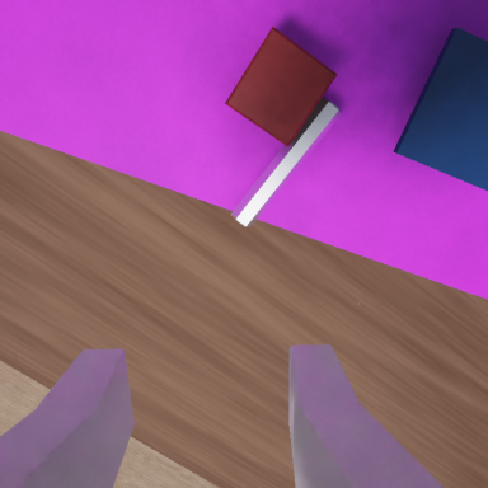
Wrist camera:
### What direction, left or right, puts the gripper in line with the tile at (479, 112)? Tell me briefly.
The tile at (479, 112) is positioned to the gripper's right.

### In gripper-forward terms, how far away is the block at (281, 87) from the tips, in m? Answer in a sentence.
The axial distance from the jaws to the block at (281, 87) is 0.09 meters.

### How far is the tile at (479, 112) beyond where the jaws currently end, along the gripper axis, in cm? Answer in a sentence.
Only counting the approach direction, the tile at (479, 112) is forward of the fingertip plane by 11 centimeters.

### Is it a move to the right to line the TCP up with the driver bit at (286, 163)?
yes

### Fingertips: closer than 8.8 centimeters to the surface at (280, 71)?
no

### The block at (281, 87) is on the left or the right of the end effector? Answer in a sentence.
Horizontally, the block at (281, 87) is offset from the gripper to the right.

